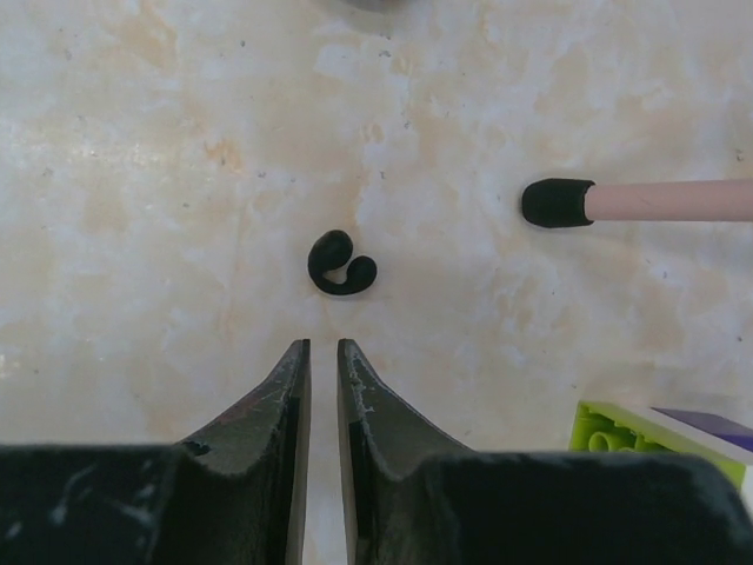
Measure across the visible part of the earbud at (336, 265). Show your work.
Real size ≈ 2.6 cm
Opposite edges: (315, 243), (361, 290)
Size in pixels = √((361 − 315)² + (290 − 243)²) = 66 px
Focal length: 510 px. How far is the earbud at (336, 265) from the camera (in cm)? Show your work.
Depth = focal length × real size / size in pixels = 510 × 2.6 / 66 = 20.1 cm
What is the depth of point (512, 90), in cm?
20.9
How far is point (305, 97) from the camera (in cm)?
19.3
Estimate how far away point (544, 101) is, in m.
0.21
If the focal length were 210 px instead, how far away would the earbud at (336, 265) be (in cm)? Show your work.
Depth = focal length × real size / size in pixels = 210 × 2.6 / 66 = 8.3 cm
